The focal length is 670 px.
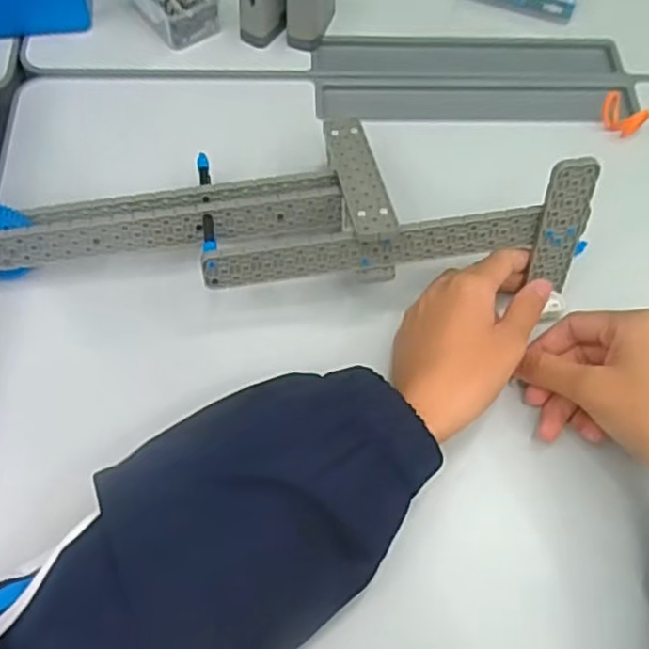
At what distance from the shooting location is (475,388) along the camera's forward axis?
0.347 meters

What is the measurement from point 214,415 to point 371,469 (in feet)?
0.301

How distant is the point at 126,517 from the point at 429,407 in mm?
157

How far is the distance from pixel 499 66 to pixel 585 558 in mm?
377

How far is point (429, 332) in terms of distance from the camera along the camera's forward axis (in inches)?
14.48

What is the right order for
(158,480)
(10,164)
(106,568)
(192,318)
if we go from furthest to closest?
1. (10,164)
2. (192,318)
3. (158,480)
4. (106,568)

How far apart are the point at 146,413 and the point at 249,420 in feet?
0.326

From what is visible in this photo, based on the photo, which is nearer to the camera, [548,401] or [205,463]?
[205,463]

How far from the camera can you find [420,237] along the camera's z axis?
40.0 cm

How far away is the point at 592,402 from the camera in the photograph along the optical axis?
0.360 meters

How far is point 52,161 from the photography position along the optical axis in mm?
486

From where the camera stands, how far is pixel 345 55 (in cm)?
55.5

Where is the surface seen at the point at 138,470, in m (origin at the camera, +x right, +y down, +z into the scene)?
(-0.093, 0.073, 0.326)

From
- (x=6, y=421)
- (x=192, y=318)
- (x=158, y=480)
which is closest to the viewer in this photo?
(x=158, y=480)

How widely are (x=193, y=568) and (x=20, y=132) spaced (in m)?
0.361

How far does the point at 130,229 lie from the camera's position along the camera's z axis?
1.346 feet

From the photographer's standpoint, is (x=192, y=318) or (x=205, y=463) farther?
(x=192, y=318)

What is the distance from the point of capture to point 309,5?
1.739 feet

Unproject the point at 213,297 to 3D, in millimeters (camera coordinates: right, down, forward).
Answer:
(-73, -17, 437)

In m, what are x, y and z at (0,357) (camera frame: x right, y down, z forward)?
(-0.201, 0.021, 0.408)

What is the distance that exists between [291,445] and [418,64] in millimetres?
361

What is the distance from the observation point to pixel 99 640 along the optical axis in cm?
26.6
